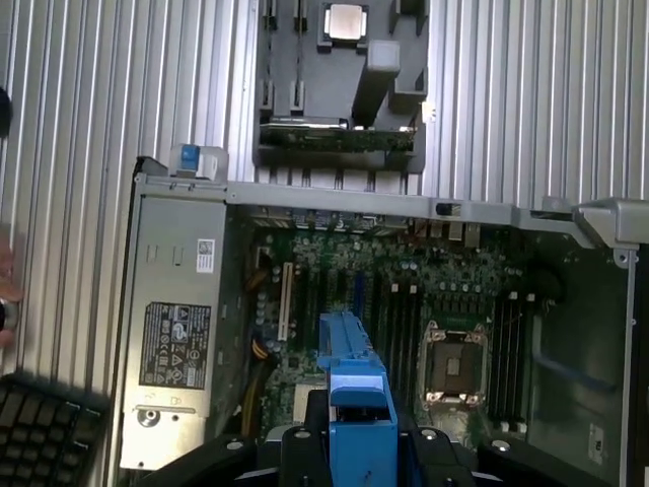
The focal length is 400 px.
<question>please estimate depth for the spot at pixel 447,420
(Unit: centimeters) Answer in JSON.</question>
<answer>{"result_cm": 45.6}</answer>
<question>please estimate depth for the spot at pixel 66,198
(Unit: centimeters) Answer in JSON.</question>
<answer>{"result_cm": 47.7}</answer>
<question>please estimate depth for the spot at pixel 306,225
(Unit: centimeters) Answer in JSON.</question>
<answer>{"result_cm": 41.9}</answer>
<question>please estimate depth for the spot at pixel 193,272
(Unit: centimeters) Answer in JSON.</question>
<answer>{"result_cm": 30.8}</answer>
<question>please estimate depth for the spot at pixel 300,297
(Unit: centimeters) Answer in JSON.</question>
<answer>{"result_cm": 45.5}</answer>
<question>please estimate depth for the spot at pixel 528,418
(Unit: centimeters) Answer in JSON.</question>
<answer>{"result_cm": 45.5}</answer>
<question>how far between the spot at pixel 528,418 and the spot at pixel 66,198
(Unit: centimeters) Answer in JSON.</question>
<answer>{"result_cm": 60.4}</answer>
